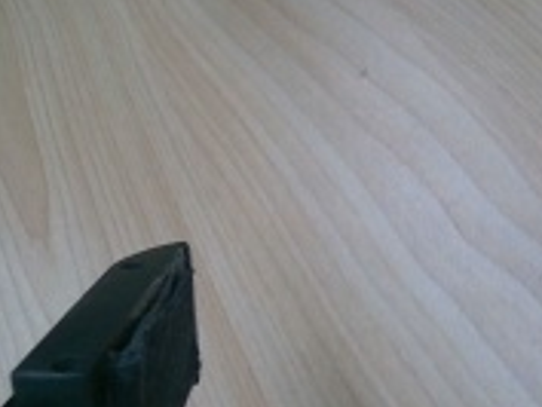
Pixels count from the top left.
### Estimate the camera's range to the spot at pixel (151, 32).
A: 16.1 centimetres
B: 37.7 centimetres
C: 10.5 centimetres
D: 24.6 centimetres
D

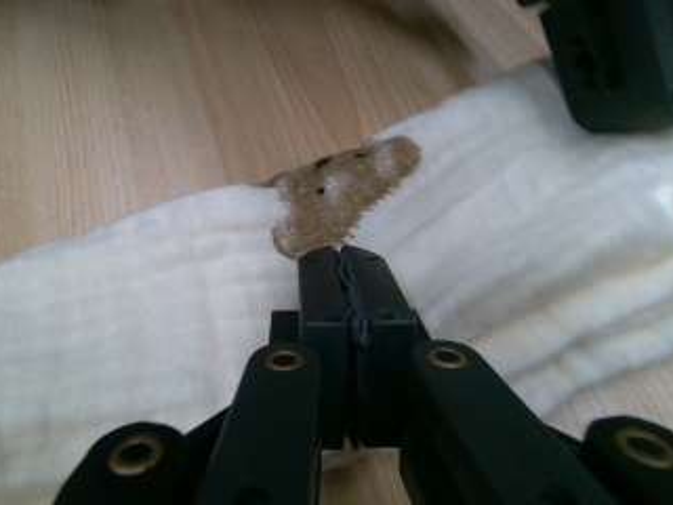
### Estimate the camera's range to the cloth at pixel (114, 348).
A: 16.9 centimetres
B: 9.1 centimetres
B

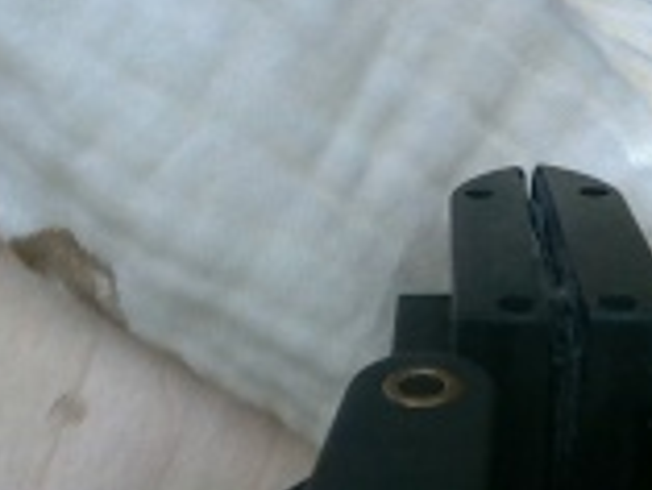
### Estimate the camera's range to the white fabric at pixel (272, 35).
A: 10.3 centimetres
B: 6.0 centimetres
A

